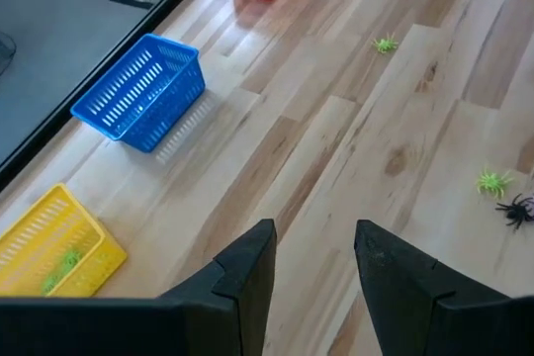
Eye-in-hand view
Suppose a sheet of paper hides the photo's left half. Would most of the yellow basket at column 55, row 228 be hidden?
Yes
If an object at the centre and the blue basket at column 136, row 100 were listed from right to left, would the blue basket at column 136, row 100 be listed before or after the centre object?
After
